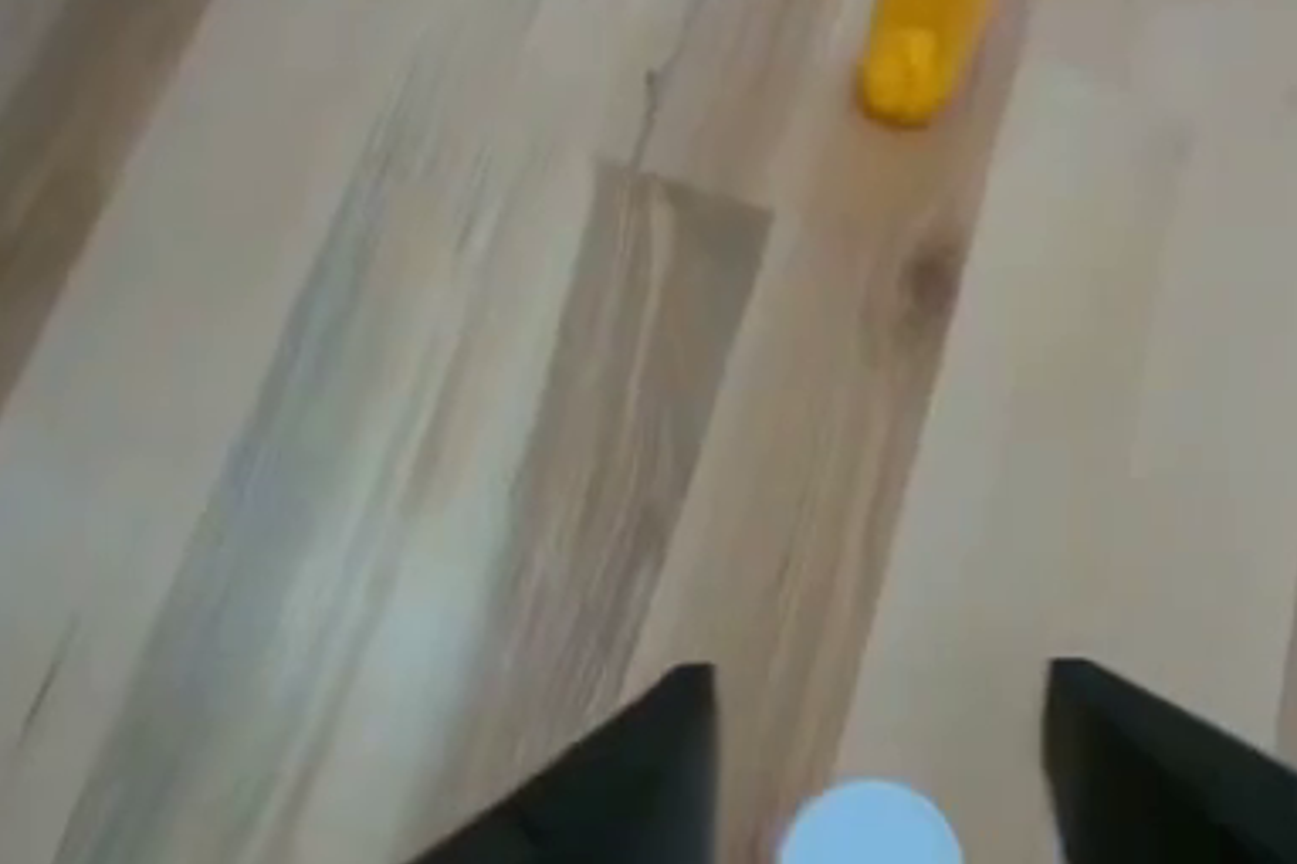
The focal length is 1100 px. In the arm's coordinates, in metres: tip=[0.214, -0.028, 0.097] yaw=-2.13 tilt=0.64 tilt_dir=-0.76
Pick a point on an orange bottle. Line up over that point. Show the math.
Orange bottle: at (932, 5)
Spot straight below the gripper: (751, 771)
Offset right in the image: about 0.031 m
Offset up in the image: about 0.149 m
Image right, in the arm's axes = (cos(yaw), sin(yaw)) = (cos(-2.13), sin(-2.13)) = (-0.531, -0.848)
Image up, in the arm's axes = (-sin(yaw), cos(yaw)) = (0.848, -0.531)
Move = offset right * image right + offset up * image up = 0.031 * (-0.531, -0.848) + 0.149 * (0.848, -0.531) = (0.110, -0.105) m
Target = tip + move = (0.214, -0.028) + (0.110, -0.105) = (0.324, -0.133) m
Length of the move = sqrt(0.110^2 + (-0.105)^2) = 0.152 m
Lined up already (within 0.02 m)? 0.152 >= 0.02, so no
